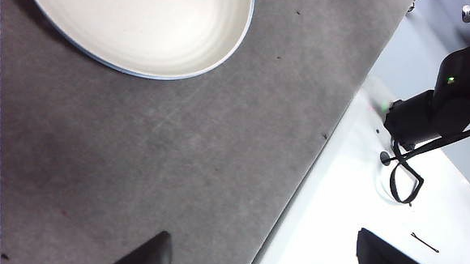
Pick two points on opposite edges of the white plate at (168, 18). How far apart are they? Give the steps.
True size: about 18.4 cm
Edges: (49, 18), (250, 18)
Apparent size = 250 - 49 = 201 px
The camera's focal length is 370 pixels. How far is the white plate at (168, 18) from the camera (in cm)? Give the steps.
Depth = focal length * true size / apparent size = 370 * 18.4 / 201 = 33.9 cm
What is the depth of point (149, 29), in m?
0.34
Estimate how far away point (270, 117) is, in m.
0.40
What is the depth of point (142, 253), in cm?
10.3
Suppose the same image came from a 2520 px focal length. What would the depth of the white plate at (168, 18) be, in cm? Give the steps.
Depth = focal length * true size / apparent size = 2520 * 18.4 / 201 = 230.7 cm
